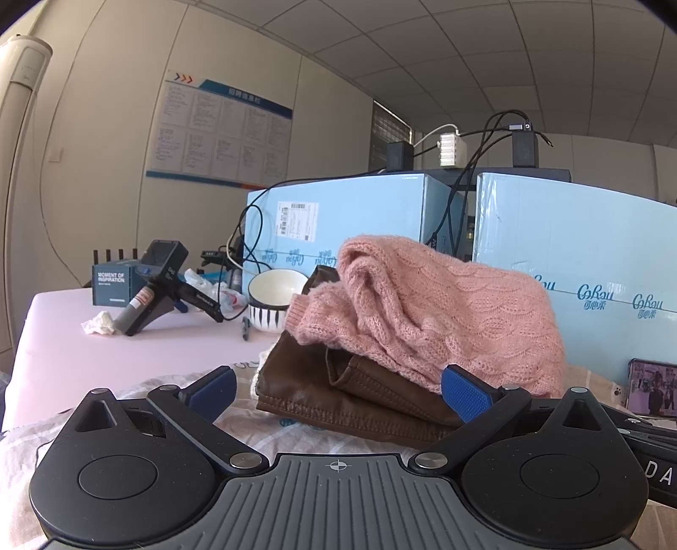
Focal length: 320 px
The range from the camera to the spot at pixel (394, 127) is 3.70 m.
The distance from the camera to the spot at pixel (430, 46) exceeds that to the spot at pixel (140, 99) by 0.56 m.
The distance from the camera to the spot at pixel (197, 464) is 0.06 m.
